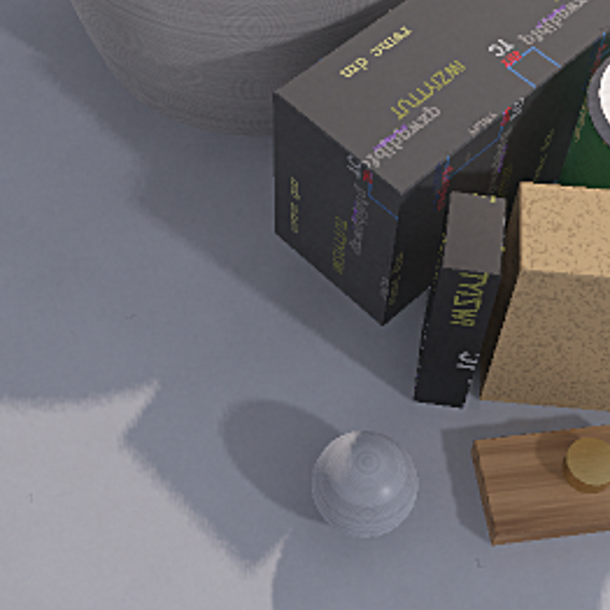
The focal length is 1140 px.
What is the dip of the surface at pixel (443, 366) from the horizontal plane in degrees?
About 90°.
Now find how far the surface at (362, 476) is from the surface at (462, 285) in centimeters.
About 8.4 cm.
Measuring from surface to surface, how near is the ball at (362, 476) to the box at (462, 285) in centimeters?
About 3.3 cm.
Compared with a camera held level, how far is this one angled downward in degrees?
About 58°.
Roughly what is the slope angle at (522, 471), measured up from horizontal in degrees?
About 0°.
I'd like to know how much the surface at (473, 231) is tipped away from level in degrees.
About 0°.
